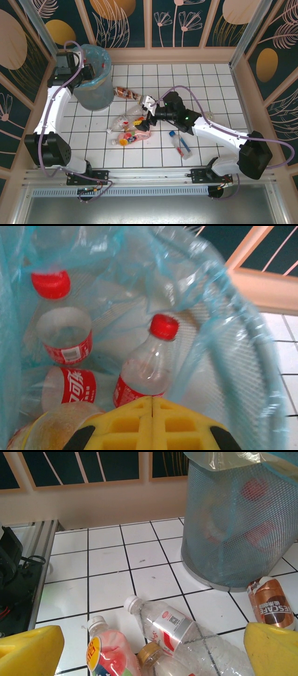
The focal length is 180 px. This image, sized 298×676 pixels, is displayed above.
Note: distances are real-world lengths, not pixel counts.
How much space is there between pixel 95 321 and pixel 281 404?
20.4 cm

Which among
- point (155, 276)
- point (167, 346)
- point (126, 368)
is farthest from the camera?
point (126, 368)

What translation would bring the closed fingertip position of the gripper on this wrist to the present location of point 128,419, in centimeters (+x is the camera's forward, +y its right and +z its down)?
(-2.3, -0.9, -0.3)

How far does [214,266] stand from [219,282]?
0.045 feet

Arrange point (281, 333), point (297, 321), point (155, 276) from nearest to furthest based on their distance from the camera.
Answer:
point (155, 276) < point (281, 333) < point (297, 321)

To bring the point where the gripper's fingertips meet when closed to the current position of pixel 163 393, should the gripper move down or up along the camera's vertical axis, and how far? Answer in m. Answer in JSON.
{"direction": "down", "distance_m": 0.025}

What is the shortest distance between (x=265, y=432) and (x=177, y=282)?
12.0 centimetres

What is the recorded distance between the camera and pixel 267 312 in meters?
0.578

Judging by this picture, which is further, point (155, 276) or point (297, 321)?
point (297, 321)

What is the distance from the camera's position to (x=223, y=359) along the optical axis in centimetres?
13.6

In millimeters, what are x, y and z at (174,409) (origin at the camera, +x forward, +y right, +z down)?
(77, 11, 29)

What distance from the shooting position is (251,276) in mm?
486

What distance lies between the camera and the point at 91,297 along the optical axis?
0.660ft

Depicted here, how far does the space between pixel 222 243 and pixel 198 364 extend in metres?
0.353

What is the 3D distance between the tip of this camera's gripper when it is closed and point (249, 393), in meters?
0.068

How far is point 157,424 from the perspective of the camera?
0.065 meters

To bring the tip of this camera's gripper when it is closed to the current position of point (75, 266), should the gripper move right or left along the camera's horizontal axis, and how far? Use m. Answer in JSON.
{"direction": "left", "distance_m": 0.064}

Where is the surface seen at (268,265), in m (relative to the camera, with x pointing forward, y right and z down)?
(0.459, 0.303, -0.184)

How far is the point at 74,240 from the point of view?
0.470 ft

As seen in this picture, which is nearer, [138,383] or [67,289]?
[67,289]

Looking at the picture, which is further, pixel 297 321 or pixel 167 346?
pixel 297 321

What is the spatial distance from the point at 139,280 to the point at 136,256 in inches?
0.87

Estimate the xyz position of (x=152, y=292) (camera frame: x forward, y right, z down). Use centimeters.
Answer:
(17.1, 0.5, -4.4)

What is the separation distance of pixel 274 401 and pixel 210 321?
0.068 metres

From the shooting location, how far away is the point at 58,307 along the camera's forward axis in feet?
0.598

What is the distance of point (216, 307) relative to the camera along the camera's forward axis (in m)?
0.143

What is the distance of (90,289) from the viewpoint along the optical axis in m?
0.189
